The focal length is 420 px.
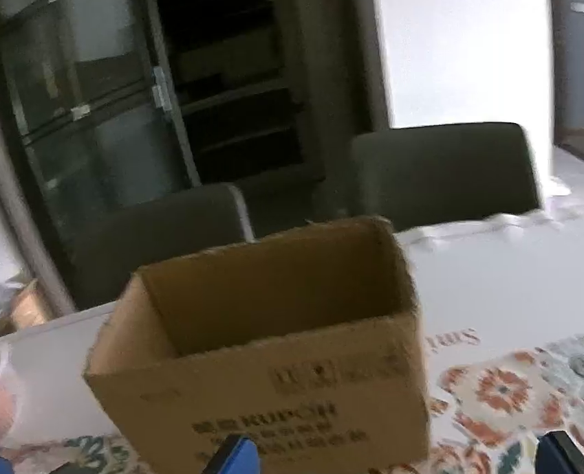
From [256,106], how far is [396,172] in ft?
8.42

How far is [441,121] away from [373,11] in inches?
17.94

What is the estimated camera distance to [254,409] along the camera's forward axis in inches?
10.25

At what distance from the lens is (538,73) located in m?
1.27

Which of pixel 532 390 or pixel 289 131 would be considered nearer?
pixel 532 390

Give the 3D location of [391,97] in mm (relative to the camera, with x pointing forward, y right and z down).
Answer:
(1341, 303, -473)

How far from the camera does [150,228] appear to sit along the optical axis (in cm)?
72.9

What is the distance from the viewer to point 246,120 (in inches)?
125.94

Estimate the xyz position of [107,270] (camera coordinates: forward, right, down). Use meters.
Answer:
(0.745, -0.349, 0.045)

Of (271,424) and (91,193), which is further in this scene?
(91,193)

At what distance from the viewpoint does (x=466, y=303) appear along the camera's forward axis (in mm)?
456

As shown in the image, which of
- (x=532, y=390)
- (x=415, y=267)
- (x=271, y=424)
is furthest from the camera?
(x=415, y=267)

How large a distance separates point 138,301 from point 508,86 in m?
1.41

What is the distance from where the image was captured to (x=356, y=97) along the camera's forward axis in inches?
61.66

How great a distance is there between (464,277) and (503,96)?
3.650 ft

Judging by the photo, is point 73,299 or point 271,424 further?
point 73,299

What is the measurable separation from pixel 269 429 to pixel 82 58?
63.20 inches

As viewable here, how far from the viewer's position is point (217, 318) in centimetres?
40.5

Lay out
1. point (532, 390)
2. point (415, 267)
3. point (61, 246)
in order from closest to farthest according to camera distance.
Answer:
point (532, 390)
point (415, 267)
point (61, 246)

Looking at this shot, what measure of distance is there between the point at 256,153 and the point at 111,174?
1.80m

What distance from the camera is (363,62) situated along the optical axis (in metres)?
1.36

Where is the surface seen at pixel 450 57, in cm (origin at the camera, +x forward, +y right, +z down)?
(127.0, 48.3, -62.7)

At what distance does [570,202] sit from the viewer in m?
2.16
